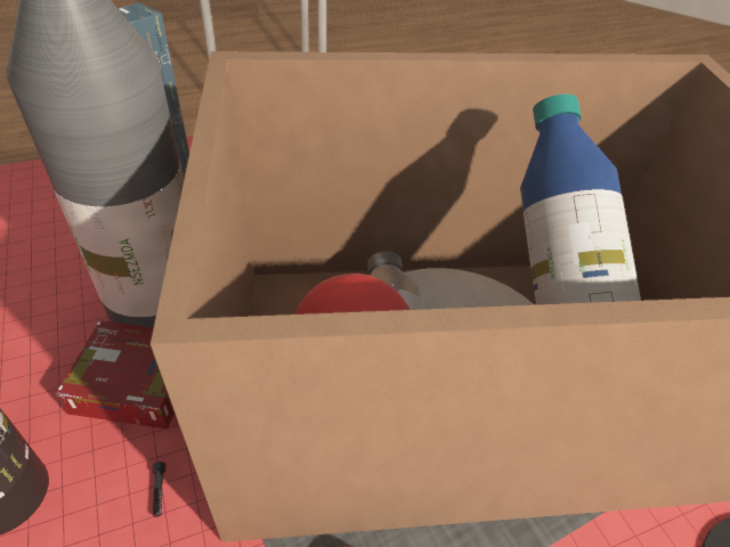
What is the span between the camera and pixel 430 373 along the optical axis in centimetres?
25.9

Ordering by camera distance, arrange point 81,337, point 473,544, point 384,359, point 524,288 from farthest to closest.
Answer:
point 524,288
point 81,337
point 473,544
point 384,359

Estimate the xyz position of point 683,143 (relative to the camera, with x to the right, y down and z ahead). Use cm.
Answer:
(25.6, -10.5, 45.7)

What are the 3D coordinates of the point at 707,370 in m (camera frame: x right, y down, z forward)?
(0.170, 0.048, 0.281)

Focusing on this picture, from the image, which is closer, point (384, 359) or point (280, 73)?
point (384, 359)

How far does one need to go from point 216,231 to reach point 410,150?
0.670 ft

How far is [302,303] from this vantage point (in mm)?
369

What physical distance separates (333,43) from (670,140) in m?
2.296

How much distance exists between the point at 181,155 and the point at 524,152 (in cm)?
35.9

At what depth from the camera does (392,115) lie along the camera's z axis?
0.442 m

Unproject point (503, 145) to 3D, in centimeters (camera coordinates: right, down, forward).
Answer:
(11.5, -10.7, 47.1)

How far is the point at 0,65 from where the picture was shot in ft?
7.381

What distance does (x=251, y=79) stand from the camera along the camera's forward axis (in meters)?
0.409

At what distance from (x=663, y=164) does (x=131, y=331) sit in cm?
46.7

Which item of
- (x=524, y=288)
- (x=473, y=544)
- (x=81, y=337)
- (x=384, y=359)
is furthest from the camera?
(x=524, y=288)

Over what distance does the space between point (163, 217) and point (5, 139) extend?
73.80 inches

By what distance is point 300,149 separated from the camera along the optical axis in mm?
456

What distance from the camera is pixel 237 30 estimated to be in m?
2.590

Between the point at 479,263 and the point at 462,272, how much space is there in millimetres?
38

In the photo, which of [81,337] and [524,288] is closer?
[81,337]

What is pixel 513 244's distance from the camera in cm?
55.7

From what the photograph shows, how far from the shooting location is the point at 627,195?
1.722 ft
